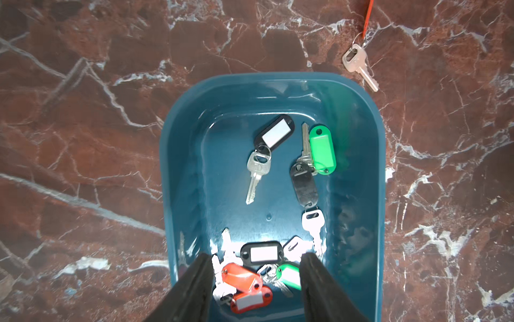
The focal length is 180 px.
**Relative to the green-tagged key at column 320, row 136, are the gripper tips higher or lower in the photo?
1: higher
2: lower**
2

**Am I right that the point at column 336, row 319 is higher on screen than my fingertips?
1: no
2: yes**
1

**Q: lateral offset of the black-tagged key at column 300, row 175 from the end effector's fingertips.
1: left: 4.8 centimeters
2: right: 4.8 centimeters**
2

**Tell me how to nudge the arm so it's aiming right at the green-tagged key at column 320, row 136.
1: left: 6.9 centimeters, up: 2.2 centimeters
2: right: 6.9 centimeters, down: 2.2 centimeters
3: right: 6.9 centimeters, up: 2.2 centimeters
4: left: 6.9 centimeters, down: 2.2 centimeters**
3

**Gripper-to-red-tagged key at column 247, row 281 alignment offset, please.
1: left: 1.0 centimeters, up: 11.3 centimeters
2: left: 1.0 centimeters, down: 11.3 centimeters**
2

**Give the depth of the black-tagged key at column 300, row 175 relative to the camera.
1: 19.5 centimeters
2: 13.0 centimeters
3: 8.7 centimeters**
1

